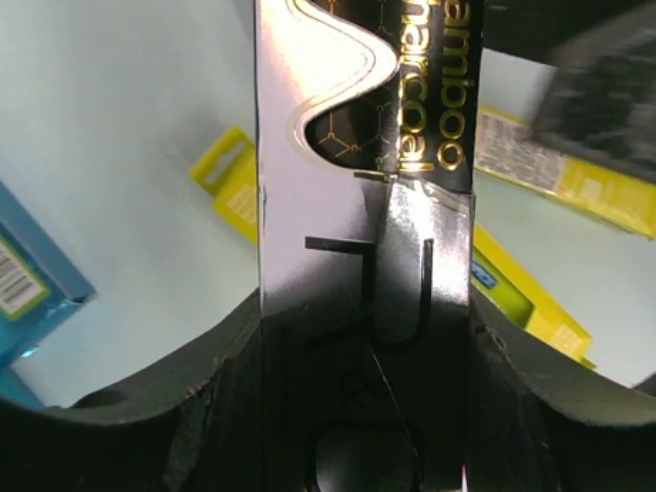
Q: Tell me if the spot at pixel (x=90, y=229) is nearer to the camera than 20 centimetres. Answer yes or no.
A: no
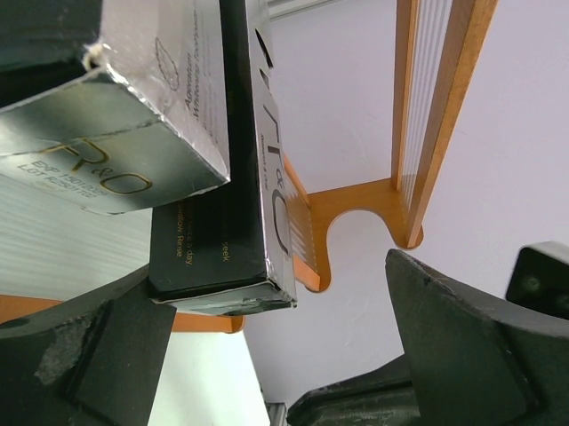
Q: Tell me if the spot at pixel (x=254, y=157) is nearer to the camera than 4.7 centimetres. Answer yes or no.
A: no
